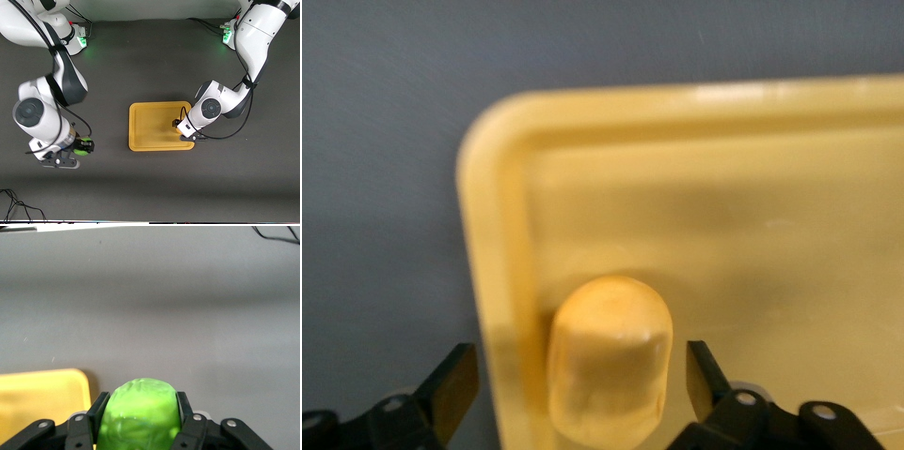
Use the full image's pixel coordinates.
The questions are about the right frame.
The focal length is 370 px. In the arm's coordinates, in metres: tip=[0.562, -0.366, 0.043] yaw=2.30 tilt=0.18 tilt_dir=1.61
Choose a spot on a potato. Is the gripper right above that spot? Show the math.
Potato: pixel (610, 365)
Where the gripper would land: (582, 359)
Error right in the picture ~ 0.013 m
Error up in the picture ~ -0.004 m
Picture right, in the arm's axes = (cos(yaw), sin(yaw)) = (cos(2.30), sin(2.30)) = (-0.666, 0.746)
Picture up, in the arm's axes = (-sin(yaw), cos(yaw)) = (-0.746, -0.666)
Move = error right * picture right + error up * picture up = 0.013 * (-0.666, 0.746) + (-0.004) * (-0.746, -0.666) = (-0.006, 0.012) m
New position = tip + move = (0.562, -0.366) + (-0.006, 0.012) = (0.556, -0.354) m
Distance to move = sqrt((-0.006)**2 + 0.012**2) = 0.013 m
Lined up (within 0.02 m)? 0.013 < 0.02, so yes
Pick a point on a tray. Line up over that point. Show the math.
Tray: pixel (725, 215)
Where the gripper would land: (582, 359)
Error right in the picture ~ 0.087 m
Error up in the picture ~ 0.058 m
Picture right, in the arm's axes = (cos(yaw), sin(yaw)) = (cos(2.30), sin(2.30)) = (-0.666, 0.746)
Picture up, in the arm's axes = (-sin(yaw), cos(yaw)) = (-0.746, -0.666)
Move = error right * picture right + error up * picture up = 0.087 * (-0.666, 0.746) + 0.058 * (-0.746, -0.666) = (-0.101, 0.026) m
New position = tip + move = (0.562, -0.366) + (-0.101, 0.026) = (0.461, -0.340) m
Distance to move = sqrt((-0.101)**2 + 0.026**2) = 0.104 m
Lined up already (within 0.02 m)? 0.104 >= 0.02, so no
